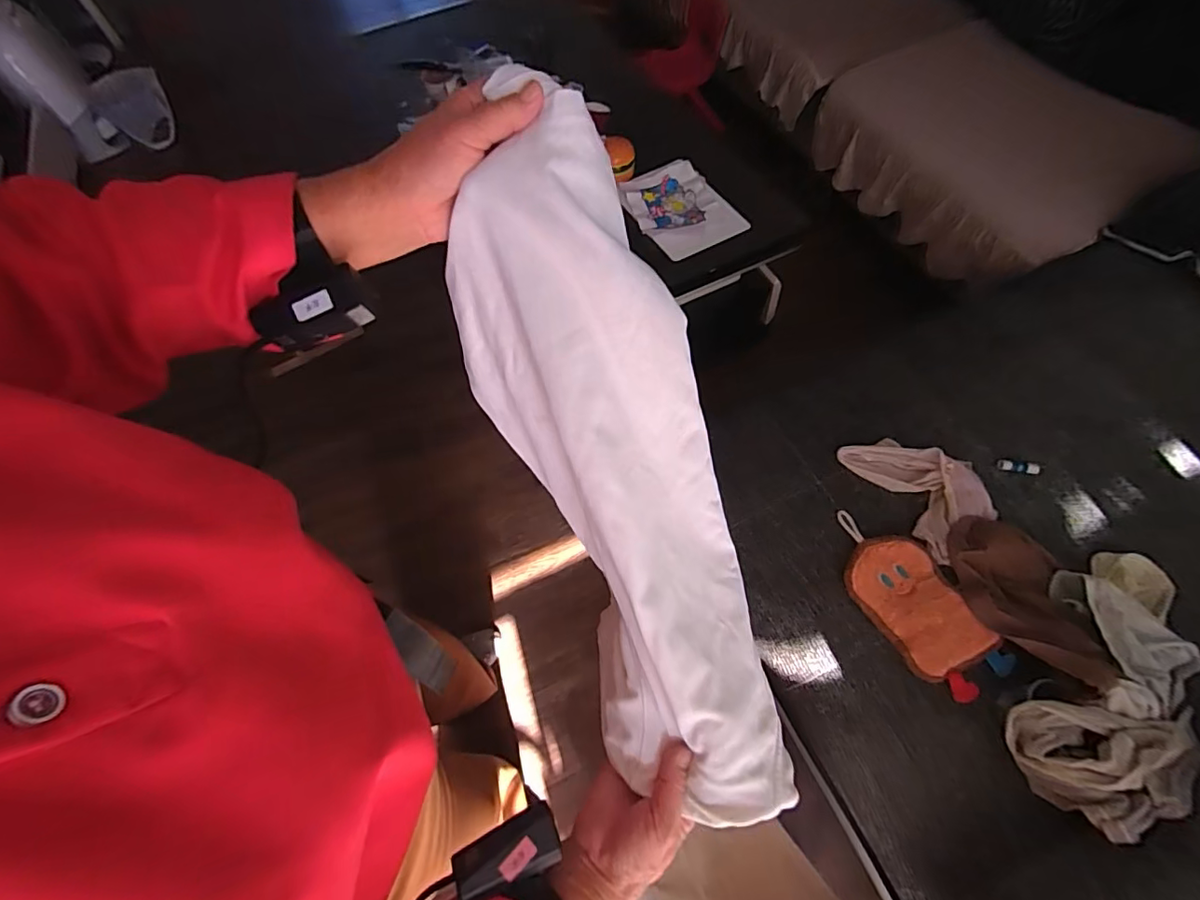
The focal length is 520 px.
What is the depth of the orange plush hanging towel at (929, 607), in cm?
79.3
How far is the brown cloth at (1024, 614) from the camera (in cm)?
75.0
